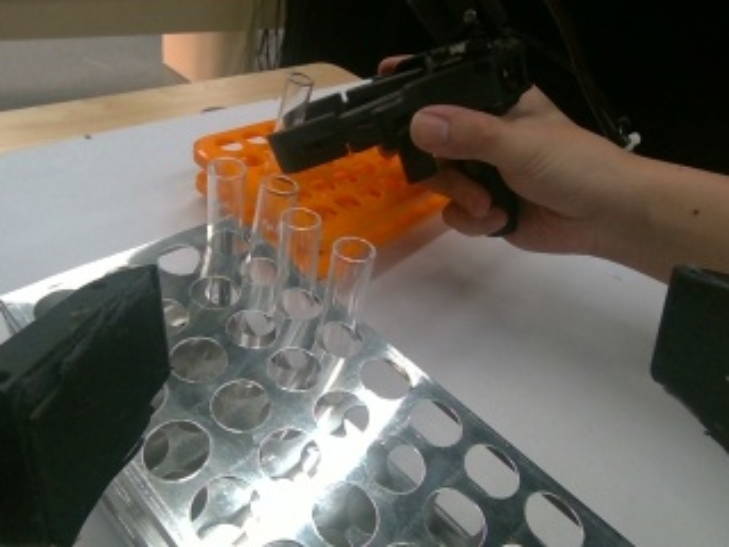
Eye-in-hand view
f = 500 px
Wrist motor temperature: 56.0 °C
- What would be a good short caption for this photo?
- Handheld gripper among test tubes and racks
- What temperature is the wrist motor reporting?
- The wrist motor is reporting 56.0 °C.
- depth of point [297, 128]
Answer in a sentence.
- That's 25.8 cm.
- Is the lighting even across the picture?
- No, there is a bright glare on the shiny metal while the background at the top right is very dark.
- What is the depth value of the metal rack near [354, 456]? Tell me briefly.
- Estimated at 15.4 cm.
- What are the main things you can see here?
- Clear tubes, two racks, a hand, black gripper parts
